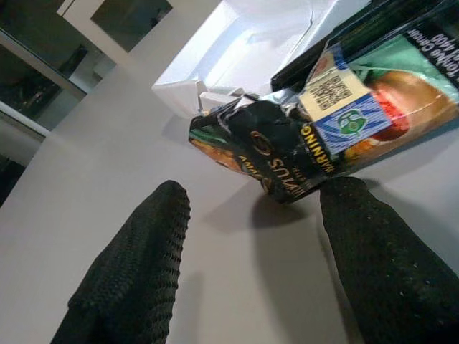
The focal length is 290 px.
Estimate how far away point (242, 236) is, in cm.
12.1
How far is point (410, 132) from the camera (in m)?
0.083
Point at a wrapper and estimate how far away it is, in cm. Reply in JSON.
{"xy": [367, 103], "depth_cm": 8.5}
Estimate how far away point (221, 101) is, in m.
0.135
